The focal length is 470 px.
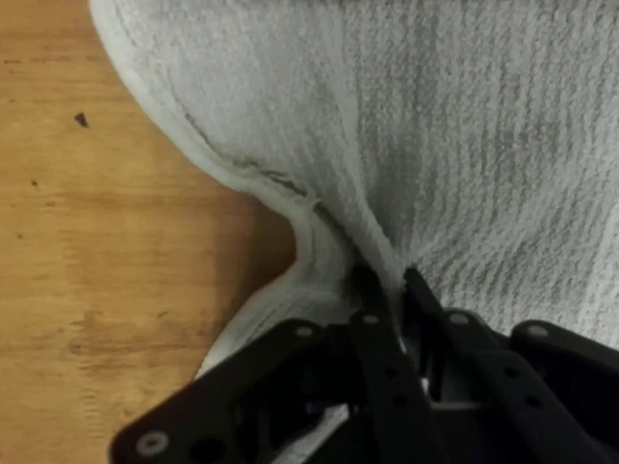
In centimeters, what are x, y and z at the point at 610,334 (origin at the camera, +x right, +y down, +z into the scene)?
(11.0, 3.8, 17.4)

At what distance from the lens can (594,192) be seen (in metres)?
0.160

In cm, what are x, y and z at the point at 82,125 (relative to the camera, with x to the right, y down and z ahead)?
(-7.4, -3.5, 15.4)

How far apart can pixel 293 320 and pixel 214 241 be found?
0.186ft

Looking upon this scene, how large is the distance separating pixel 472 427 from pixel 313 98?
10.4 centimetres

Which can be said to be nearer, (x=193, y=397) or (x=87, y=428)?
(x=193, y=397)

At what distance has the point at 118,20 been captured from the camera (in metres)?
0.142

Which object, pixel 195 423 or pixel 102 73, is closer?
pixel 195 423

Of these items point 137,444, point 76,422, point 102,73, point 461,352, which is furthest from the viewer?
point 76,422

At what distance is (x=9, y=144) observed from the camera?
0.156 meters

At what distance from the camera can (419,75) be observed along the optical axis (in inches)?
5.91

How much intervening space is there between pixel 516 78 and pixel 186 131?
0.107m

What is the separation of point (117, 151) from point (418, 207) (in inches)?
4.02

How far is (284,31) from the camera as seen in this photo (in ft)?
0.476

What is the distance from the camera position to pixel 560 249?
16.5 centimetres

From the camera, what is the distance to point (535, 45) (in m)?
0.148

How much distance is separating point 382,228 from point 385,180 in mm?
17

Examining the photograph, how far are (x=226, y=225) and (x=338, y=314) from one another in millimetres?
51

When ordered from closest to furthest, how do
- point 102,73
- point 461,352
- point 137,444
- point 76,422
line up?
point 137,444
point 461,352
point 102,73
point 76,422

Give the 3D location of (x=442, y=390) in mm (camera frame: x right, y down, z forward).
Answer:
(36, 43, 127)

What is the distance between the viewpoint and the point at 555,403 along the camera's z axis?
0.293 feet

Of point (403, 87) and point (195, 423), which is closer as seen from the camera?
point (195, 423)

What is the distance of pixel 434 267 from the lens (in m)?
0.166
